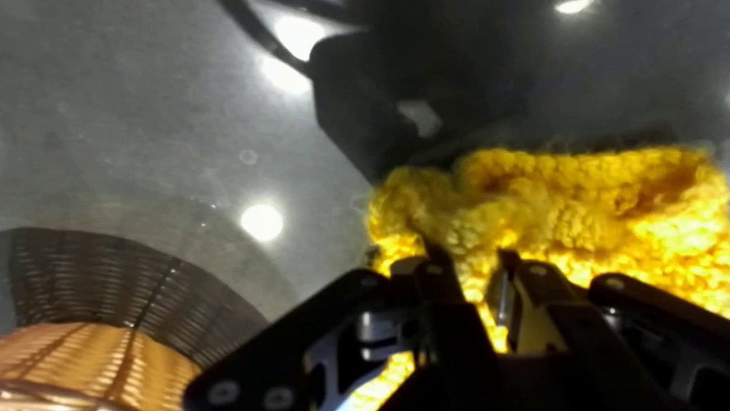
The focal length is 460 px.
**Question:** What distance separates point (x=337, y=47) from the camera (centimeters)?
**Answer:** approx. 13.3 cm

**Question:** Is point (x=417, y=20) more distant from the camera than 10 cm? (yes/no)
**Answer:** yes

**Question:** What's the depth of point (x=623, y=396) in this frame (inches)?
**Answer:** approx. 2.9 in

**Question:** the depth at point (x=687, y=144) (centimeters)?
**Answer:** approx. 15.2 cm

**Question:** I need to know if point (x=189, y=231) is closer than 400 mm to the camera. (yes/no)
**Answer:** yes

